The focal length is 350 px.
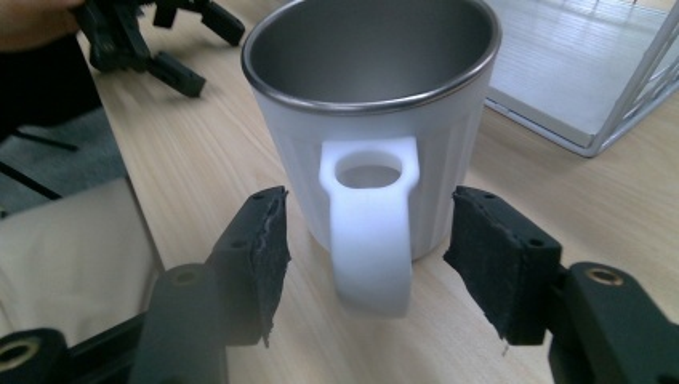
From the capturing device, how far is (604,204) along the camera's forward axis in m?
0.176

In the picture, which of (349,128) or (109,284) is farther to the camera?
(109,284)

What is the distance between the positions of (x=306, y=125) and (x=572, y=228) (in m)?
0.150

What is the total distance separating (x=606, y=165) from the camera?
0.626ft

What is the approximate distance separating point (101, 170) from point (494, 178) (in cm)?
147.2

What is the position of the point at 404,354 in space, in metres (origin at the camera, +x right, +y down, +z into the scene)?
(0.027, 0.068, 0.145)

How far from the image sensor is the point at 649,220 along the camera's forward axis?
16.7cm

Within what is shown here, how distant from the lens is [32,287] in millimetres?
273

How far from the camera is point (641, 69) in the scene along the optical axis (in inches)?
5.98

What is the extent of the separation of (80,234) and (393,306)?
0.323 m

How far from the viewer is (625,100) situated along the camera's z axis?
16.3 cm

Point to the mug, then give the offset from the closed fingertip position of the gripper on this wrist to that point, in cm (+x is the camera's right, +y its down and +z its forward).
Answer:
[369,120], offset (-0.1, -2.4, -2.6)

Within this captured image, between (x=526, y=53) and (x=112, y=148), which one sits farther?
(x=112, y=148)

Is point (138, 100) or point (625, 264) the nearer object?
point (625, 264)

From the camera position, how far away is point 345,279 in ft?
0.281

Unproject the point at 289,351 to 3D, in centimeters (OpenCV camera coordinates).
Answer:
(-2.2, 7.0, 15.2)

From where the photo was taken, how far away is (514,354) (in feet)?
0.457

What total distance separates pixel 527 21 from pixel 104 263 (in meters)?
0.400
